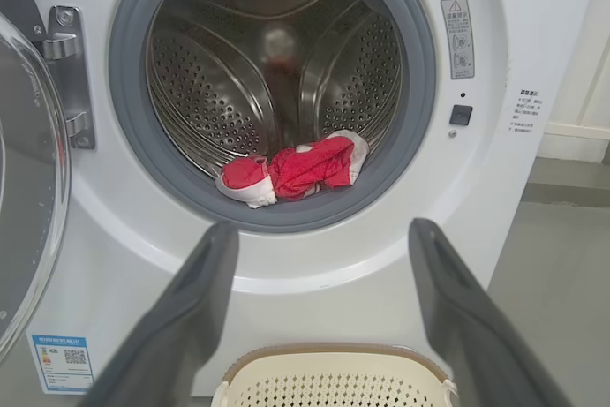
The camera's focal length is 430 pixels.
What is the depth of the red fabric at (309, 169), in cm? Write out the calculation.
True size ≈ 10.1 cm
Endpoints: (272, 179), (349, 159)
Apparent size = √((349 - 272)² + (179 - 159)²) = 80 px
Depth = focal length · true size / apparent size = 430 · 10.1 / 80 = 54.3 cm
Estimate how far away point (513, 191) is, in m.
0.50
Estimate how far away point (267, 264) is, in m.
0.54
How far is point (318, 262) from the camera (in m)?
0.54
